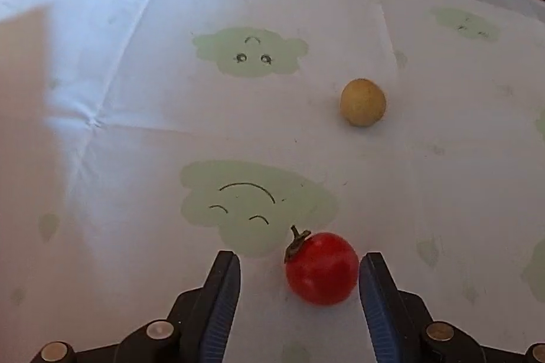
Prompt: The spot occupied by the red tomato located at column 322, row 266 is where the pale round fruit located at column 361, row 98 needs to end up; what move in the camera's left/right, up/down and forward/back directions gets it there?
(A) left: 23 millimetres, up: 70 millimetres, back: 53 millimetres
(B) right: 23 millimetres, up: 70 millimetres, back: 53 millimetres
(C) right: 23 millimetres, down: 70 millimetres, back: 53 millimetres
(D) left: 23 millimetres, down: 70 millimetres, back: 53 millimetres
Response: (D) left: 23 millimetres, down: 70 millimetres, back: 53 millimetres

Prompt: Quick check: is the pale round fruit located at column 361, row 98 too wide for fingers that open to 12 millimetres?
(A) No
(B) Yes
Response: (B) Yes

